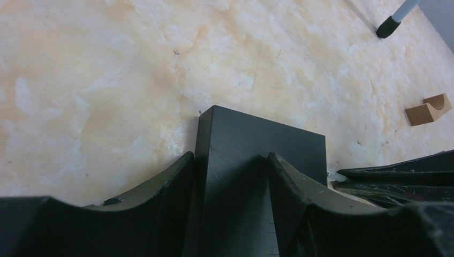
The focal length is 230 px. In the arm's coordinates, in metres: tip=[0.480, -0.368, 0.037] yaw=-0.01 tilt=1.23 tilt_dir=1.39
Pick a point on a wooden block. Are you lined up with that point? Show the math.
Wooden block: at (423, 114)
Spot straight below the gripper: (230, 158)
Gap right in the image ≈ 0.283 m
Gap up in the image ≈ 0.084 m
Image right, in the arm's axes = (cos(yaw), sin(yaw)) = (cos(-0.01), sin(-0.01)) = (1.000, -0.010)
Image up, in the arm's axes = (-sin(yaw), cos(yaw)) = (0.010, 1.000)
Move = gap right × image right + gap up × image up = 0.283 × (1.000, -0.010) + 0.084 × (0.010, 1.000) = (0.284, 0.081) m
Target = tip + move = (0.480, -0.368) + (0.284, 0.081) = (0.764, -0.287) m
Length of the move = √(0.284² + 0.081²) = 0.295 m
Lined up (within 0.02 m)? 0.295 ≥ 0.02, so no
